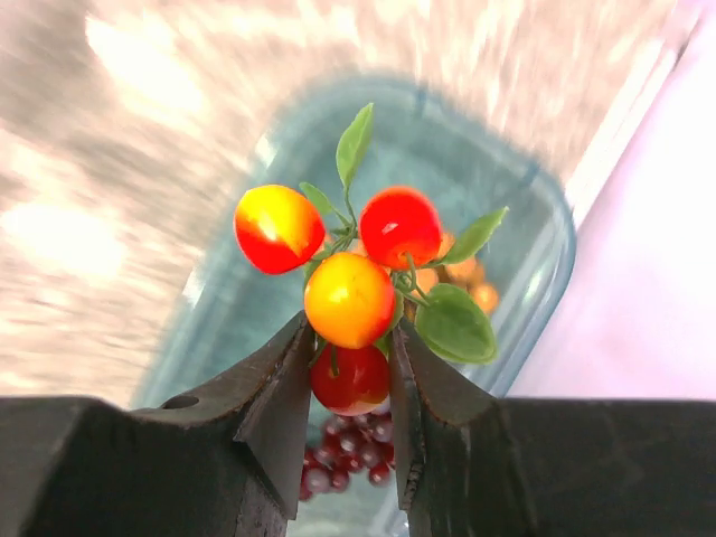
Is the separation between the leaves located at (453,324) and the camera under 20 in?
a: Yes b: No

a

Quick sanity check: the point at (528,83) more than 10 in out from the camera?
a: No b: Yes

b

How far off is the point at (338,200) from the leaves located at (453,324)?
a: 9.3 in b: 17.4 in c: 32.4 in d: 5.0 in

a

